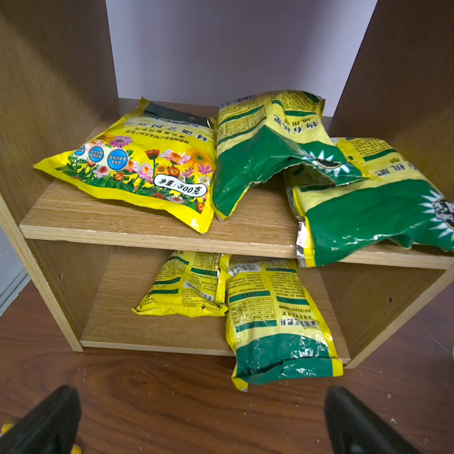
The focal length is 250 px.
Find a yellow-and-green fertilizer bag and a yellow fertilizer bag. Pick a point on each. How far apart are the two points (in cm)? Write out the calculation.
Yellow-and-green fertilizer bag: at (279, 338), depth: about 26.6 cm
Yellow fertilizer bag: at (188, 287), depth: about 28.4 cm
Difference across the image: about 10.6 cm
Depth difference = 28.4 - 26.6 = 1.8 cm
Distance = sqrt(difference across the image^2 + depth difference^2) = sqrt(10.6^2 + 1.8^2) = 10.8 cm
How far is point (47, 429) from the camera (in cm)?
7.2
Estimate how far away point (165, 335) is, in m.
0.287
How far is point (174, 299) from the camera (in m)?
0.281
